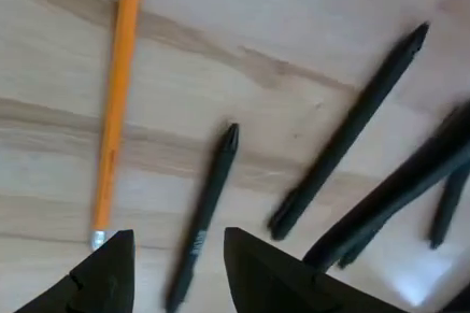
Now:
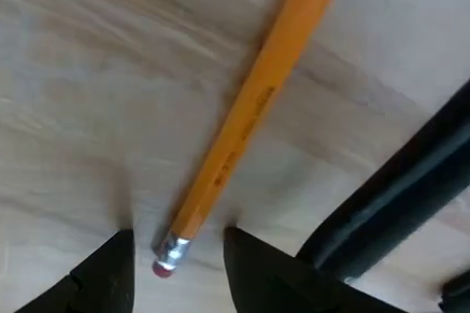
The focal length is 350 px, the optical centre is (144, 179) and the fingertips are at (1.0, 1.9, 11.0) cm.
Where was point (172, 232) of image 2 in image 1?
[93, 228]
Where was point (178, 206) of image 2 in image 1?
[93, 215]
